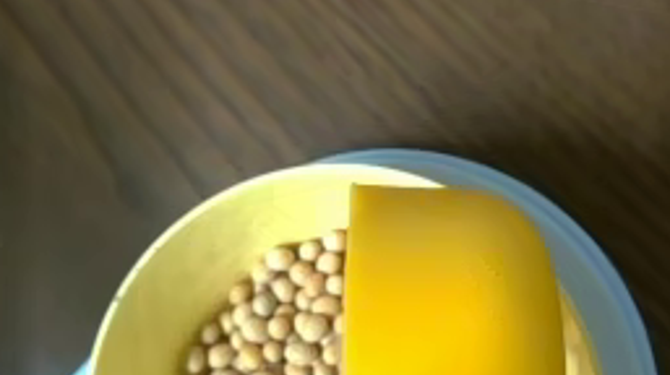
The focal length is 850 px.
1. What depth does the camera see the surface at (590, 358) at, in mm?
167 mm
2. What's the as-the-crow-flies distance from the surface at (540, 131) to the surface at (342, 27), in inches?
2.8 in
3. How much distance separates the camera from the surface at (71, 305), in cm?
28.7 cm
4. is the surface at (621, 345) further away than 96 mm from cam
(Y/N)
Y
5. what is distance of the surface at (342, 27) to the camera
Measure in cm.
27.9 cm
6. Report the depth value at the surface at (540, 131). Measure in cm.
26.1 cm
